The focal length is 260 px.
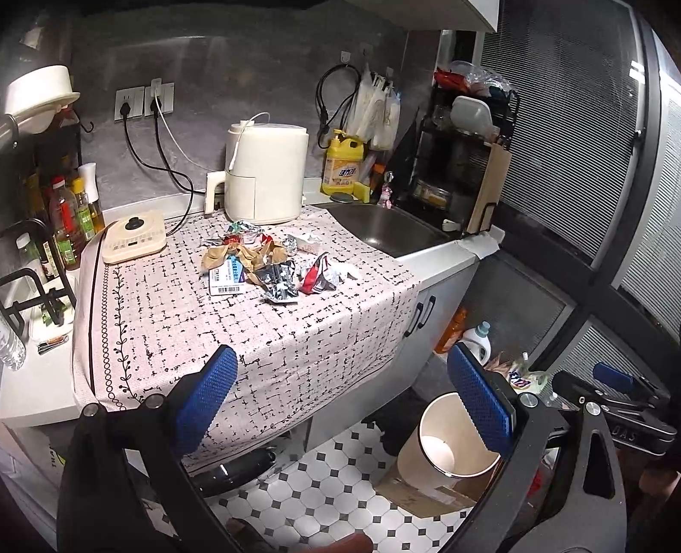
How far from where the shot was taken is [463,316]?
1.012 meters

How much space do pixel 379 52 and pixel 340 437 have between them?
5.512 feet

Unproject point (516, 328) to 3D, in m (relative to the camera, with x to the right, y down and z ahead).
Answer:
(0.731, 0.219, 0.908)

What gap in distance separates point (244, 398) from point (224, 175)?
0.530m

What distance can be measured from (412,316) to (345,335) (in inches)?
11.25

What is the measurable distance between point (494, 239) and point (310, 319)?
809mm

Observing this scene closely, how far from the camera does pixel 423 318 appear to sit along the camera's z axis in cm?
76.9

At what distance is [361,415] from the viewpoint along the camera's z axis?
3.392ft

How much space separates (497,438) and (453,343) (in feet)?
3.808

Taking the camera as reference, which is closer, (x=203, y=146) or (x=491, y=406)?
(x=491, y=406)

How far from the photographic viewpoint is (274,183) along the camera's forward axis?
1.970 feet

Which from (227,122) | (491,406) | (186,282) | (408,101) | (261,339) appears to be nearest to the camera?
(491,406)

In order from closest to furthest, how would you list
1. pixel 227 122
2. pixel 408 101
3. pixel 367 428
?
pixel 227 122 → pixel 408 101 → pixel 367 428

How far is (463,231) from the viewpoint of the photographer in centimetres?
77.1

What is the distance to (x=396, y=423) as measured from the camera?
1136mm

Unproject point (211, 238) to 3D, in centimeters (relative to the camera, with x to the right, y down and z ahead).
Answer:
(-30.1, -8.7, 55.9)

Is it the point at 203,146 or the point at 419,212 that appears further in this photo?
the point at 419,212

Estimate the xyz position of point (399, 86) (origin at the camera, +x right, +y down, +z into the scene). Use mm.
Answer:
(245, -784, 863)

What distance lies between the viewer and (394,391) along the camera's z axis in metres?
1.123

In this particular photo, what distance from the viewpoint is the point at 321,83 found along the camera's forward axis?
723 mm

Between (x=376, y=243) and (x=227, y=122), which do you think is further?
(x=376, y=243)

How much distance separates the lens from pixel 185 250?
0.521 metres

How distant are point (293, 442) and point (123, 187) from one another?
0.946 m
